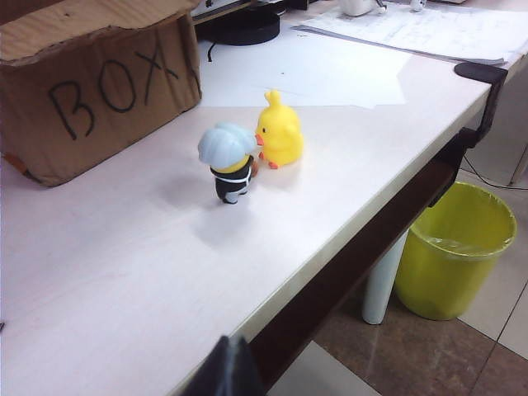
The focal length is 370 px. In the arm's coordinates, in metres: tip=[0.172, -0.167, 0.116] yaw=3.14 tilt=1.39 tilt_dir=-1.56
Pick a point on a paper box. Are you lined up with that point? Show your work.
Paper box: at (96, 73)
Going straight down, the gripper lands: below the picture
Gap right in the picture ≈ -0.137 m
Gap up in the picture ≈ 0.250 m
Picture right, in the arm's axes = (cos(yaw), sin(yaw)) = (cos(3.14), sin(3.14)) = (-1.000, 0.002)
Picture up, in the arm's axes = (-sin(yaw), cos(yaw)) = (-0.002, -1.000)
Move = gap right × picture right + gap up × picture up = -0.137 × (-1.000, 0.002) + 0.250 × (-0.002, -1.000) = (0.137, -0.250) m
New position = tip + move = (0.172, -0.167) + (0.137, -0.250) = (0.309, -0.417) m
Length of the move = √(0.137² + (-0.250)²) = 0.285 m
Lined up (within 0.02 m)? 0.285 ≥ 0.02, so no
